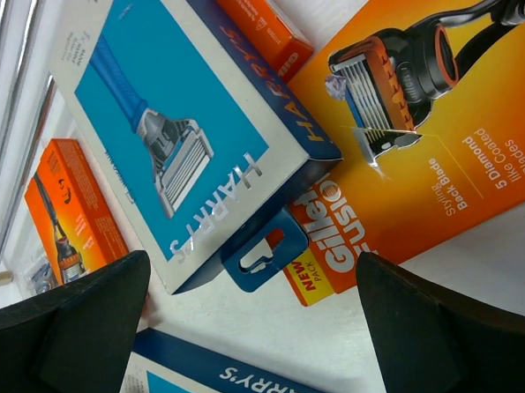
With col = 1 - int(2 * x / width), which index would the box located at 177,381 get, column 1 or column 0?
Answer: column 1
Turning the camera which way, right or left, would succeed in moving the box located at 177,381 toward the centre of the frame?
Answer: left
